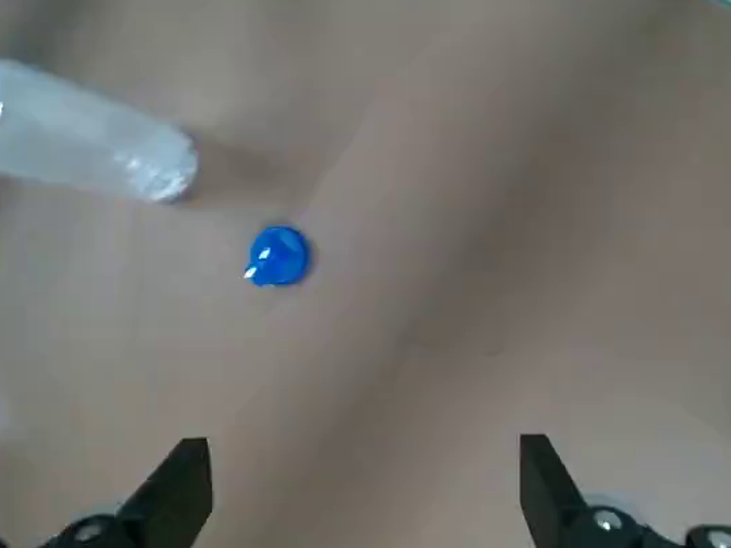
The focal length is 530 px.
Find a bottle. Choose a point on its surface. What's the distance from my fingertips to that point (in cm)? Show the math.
Where the fingertips would meet: pixel (369, 438), depth ≈ 15.6 cm
Bottle: pixel (33, 125), depth ≈ 40.9 cm
Ahead = object depth − fingertip depth = 40.9 − 15.6 = 25.3 cm
Right of the fingertips ≈ -27.8 cm
Down from the fingertips ≈ -15.5 cm
Straight-line distance = √(ahead² + right² + down²) = √(25.3² + (-27.8)² + (-15.5)²) = 40.7 cm
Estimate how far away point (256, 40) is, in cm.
58.0
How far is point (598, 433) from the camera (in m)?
0.483
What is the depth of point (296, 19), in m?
0.568
